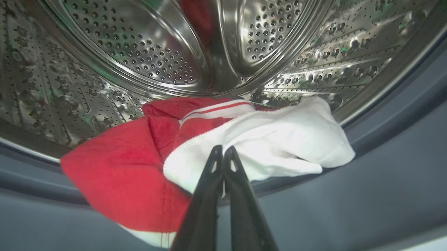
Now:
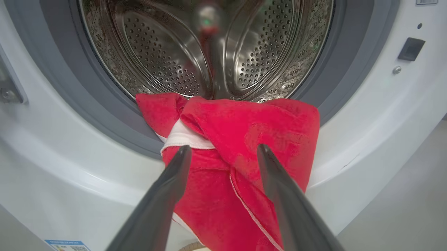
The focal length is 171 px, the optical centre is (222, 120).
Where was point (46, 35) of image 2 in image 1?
out of view
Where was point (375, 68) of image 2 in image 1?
out of view
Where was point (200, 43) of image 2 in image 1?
[180, 5]
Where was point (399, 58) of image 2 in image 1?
out of view
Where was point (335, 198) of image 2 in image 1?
out of view
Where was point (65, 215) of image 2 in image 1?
out of view
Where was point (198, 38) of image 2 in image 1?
out of view
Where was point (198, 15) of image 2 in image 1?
out of view
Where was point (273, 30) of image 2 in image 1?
out of view
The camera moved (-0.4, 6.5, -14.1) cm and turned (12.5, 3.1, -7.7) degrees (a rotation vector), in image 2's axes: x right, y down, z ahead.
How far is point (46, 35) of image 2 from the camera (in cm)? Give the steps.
Same point in image 1: out of view, so can't triangulate
Estimated depth ≈ 13.1 cm
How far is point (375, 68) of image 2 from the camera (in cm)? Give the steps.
Same point in image 1: out of view, so can't triangulate
Estimated depth ≈ 17.3 cm
